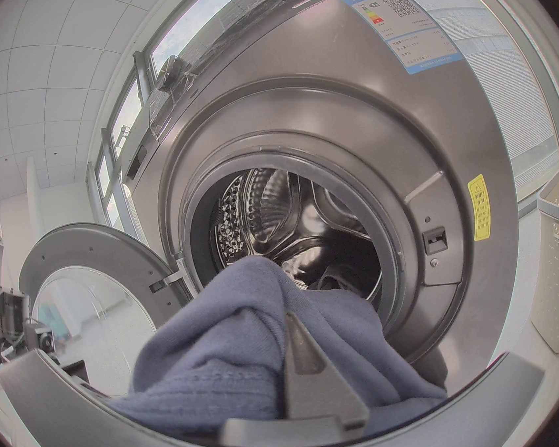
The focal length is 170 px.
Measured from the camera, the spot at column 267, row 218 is 0.537 m away.
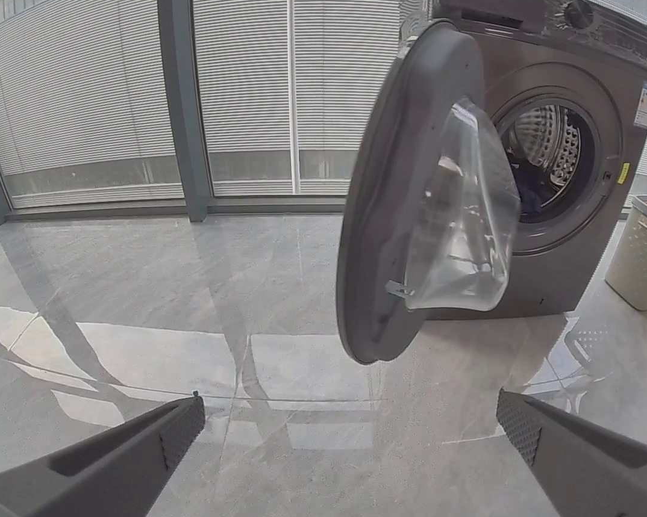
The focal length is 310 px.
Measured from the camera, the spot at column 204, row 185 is 1.362 m away.
